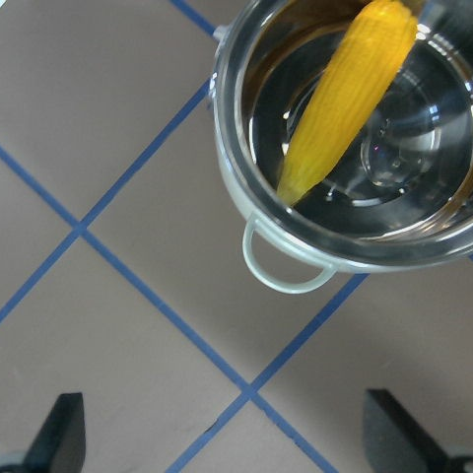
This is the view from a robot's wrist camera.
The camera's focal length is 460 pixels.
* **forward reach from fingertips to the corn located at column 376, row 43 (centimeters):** 20
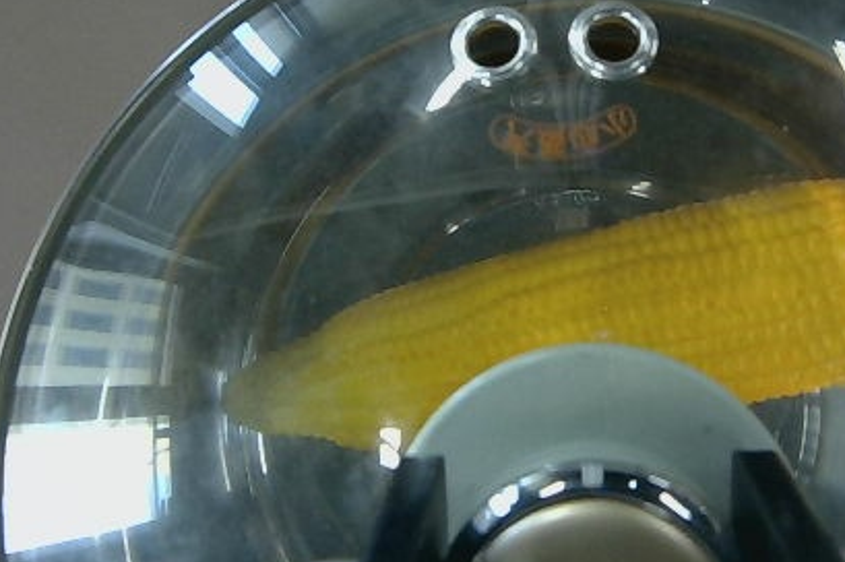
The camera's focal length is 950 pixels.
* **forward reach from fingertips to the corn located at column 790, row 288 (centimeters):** 6
